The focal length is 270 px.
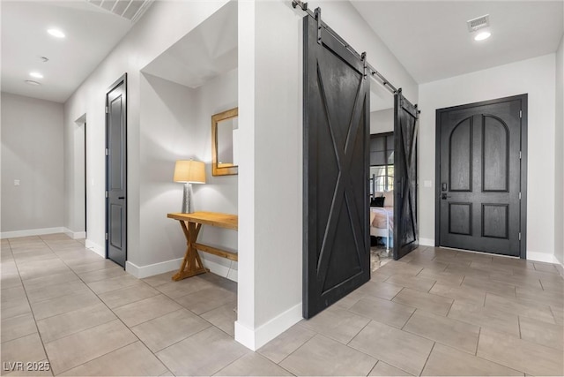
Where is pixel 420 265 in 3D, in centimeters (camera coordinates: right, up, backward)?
(188, -104, -359)

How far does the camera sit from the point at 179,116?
3.52m

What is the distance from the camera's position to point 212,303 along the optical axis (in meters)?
2.42

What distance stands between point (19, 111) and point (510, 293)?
29.3 ft

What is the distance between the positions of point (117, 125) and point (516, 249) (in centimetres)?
604

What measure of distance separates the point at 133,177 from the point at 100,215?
1.60 meters

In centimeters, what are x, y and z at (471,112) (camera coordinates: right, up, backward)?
(312, 125, -437)

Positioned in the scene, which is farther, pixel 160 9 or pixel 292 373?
pixel 160 9

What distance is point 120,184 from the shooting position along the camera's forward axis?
3.56 meters

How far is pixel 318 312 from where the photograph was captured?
2178mm

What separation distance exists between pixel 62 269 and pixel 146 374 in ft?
9.49

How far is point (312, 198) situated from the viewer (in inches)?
83.1

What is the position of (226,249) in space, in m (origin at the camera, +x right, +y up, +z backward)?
(-0.67, -0.73, -3.20)

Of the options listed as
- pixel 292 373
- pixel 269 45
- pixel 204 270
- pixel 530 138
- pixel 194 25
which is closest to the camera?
pixel 292 373

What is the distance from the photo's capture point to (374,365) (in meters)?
1.55

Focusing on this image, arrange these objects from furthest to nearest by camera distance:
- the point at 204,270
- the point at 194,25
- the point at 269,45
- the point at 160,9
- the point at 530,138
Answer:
the point at 530,138 → the point at 204,270 → the point at 160,9 → the point at 194,25 → the point at 269,45

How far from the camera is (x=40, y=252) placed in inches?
174

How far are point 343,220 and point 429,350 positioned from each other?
3.84 ft

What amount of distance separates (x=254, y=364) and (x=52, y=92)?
674 centimetres

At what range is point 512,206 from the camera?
13.3 feet

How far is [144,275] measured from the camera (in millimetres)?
3119

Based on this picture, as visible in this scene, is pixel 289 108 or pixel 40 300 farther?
pixel 40 300

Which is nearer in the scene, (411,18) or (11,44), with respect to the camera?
(411,18)
